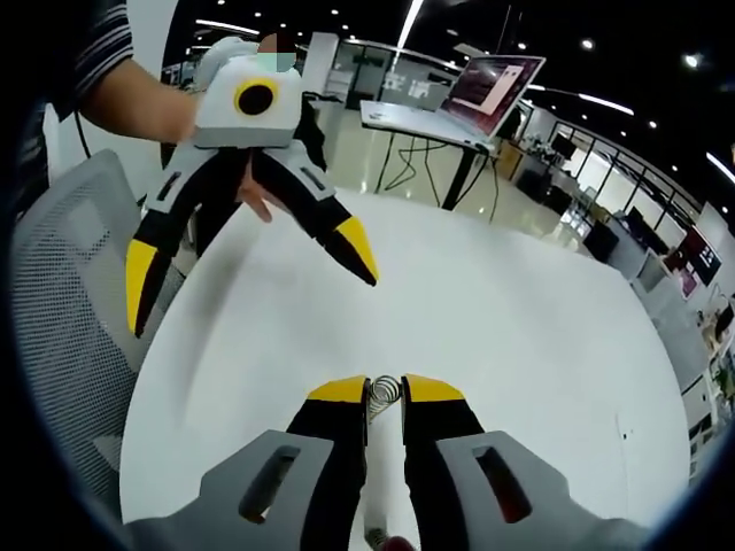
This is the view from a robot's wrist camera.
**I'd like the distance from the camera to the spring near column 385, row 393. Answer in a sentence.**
The spring near column 385, row 393 is at a depth of 11.8 centimeters.

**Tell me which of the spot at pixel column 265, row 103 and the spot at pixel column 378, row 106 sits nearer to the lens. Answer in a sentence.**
Between the spot at pixel column 265, row 103 and the spot at pixel column 378, row 106, the one more in the foreground is the spot at pixel column 265, row 103.

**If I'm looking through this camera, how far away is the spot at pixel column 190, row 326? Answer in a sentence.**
The spot at pixel column 190, row 326 has a depth from the camera of 17.4 centimeters.

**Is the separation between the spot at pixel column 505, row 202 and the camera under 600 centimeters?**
Yes.

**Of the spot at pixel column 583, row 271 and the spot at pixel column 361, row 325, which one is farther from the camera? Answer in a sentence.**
Of the spot at pixel column 361, row 325 and the spot at pixel column 583, row 271, the camera is farther from the spot at pixel column 583, row 271.

